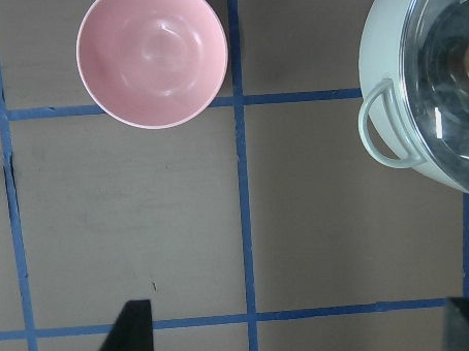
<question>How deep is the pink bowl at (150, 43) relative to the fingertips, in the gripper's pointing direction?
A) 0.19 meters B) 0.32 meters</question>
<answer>B)</answer>
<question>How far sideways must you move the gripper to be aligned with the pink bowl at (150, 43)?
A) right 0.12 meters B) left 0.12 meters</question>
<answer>B)</answer>
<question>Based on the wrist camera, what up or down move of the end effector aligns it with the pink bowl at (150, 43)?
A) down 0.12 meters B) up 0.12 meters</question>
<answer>B)</answer>
